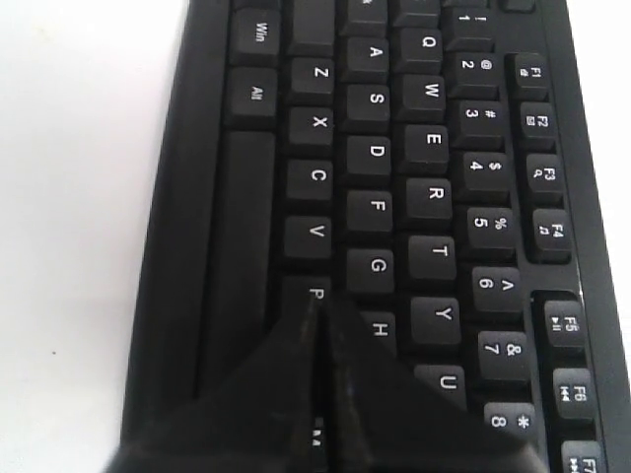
Which has more distance from the camera: the spot at (119,348) or the spot at (593,51)? Answer: spot at (593,51)
How far into the scene is the spot at (42,290), counting from the camera? In cm, please. No need to be exact. Just the number. Answer: 16
Let me know whether the spot at (489,373) is farther from the camera than 7.4 cm. Answer: yes
Can you measure the spot at (507,86) to the spot at (119,348)? In cm, please. No need to be exact. Just the number. Answer: 16
Okay, the spot at (30,289) versus the spot at (243,407): which one's closer to the camera? Answer: spot at (243,407)
Estimate how far from the lens the spot at (507,86) is. In cm, please. No need to be exact. Just the number. Answer: 17
Can you measure the spot at (243,407) to the spot at (593,51)? In cm, please. No need to be exact. Just the number. Answer: 20
How far is the spot at (489,373) away from the spot at (30,289)? In cm, please. No need to be exact. Just the number. Answer: 14
